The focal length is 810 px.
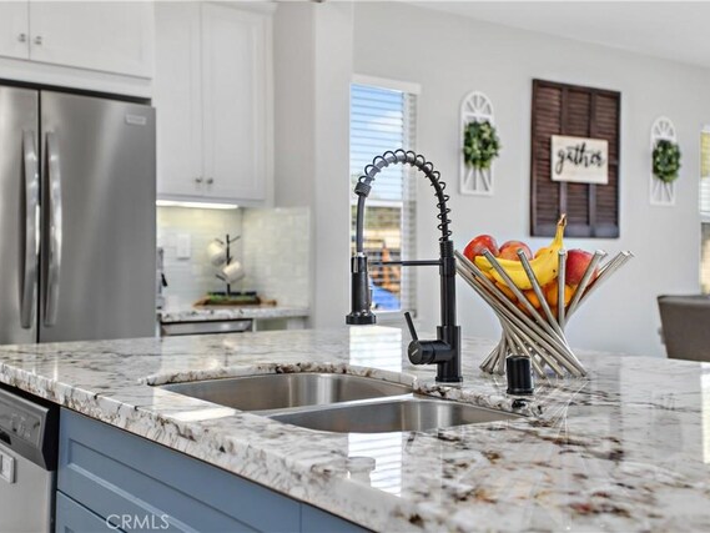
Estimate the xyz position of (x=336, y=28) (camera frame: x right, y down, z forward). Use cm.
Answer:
(-10, -124, 420)

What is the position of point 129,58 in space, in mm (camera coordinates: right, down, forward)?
(-1005, -927, 3596)

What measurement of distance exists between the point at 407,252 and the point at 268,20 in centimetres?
168

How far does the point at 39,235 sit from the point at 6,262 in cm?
16

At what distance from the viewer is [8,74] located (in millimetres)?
3309

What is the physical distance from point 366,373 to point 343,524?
944 mm

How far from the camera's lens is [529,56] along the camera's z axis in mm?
5792

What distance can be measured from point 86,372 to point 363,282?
615 mm

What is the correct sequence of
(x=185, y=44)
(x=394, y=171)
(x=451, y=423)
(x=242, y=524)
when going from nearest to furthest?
(x=242, y=524)
(x=451, y=423)
(x=185, y=44)
(x=394, y=171)

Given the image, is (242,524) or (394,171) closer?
(242,524)

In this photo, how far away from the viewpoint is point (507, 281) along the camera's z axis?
1.59 metres

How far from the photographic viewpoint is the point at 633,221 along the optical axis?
644 centimetres

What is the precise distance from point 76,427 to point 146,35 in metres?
2.52

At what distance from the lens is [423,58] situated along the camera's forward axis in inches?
207

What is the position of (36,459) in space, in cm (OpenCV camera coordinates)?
(-66, 40, 168)

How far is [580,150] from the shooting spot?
19.8 ft

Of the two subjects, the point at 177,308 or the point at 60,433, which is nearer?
the point at 60,433

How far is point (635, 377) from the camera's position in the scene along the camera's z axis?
167cm

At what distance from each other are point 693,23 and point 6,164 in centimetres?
463

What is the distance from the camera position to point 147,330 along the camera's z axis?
11.6ft

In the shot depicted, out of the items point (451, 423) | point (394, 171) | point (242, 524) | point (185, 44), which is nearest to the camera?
point (242, 524)

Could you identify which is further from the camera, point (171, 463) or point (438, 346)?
point (438, 346)

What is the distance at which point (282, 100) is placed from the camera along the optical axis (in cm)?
432
